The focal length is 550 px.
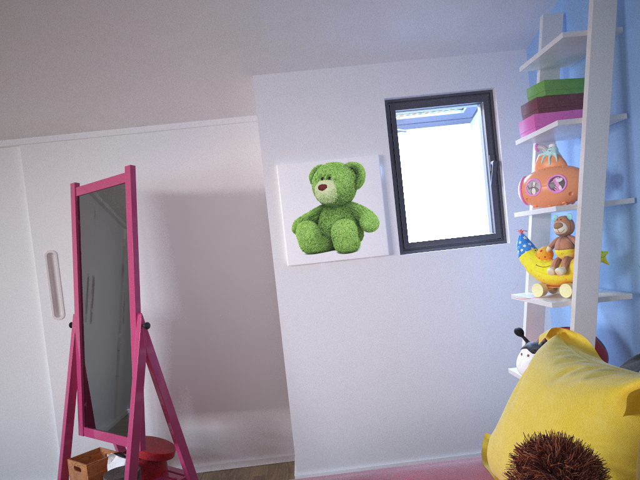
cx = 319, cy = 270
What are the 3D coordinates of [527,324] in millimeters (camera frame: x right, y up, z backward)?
(792, -207, -2115)

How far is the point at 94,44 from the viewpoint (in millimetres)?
2066

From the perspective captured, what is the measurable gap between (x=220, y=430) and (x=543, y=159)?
1.97 meters

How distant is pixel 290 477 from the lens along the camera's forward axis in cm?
263

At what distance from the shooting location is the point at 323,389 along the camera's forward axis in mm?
2462

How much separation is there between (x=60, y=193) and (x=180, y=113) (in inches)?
28.6

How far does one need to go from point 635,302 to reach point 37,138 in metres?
2.69

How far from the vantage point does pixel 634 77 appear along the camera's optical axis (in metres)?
1.72

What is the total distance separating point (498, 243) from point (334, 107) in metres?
0.95

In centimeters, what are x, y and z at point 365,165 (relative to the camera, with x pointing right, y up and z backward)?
(20, 46, -242)

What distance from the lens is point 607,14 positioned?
1717mm

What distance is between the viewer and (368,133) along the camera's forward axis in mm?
2426

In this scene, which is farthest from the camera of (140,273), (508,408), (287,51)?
(140,273)

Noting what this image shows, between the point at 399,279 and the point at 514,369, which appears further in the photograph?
the point at 399,279

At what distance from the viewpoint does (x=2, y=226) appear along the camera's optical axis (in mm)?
2756

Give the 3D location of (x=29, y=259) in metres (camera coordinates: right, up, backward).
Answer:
(-1.45, 0.06, -2.77)

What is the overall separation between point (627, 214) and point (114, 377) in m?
2.04

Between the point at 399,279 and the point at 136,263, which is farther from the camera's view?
the point at 399,279

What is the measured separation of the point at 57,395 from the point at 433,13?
8.10 ft

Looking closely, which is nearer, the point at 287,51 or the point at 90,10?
the point at 90,10

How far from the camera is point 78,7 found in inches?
73.3

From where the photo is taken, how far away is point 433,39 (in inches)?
90.0

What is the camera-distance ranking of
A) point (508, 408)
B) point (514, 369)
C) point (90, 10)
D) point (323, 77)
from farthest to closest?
point (323, 77) > point (514, 369) > point (90, 10) > point (508, 408)
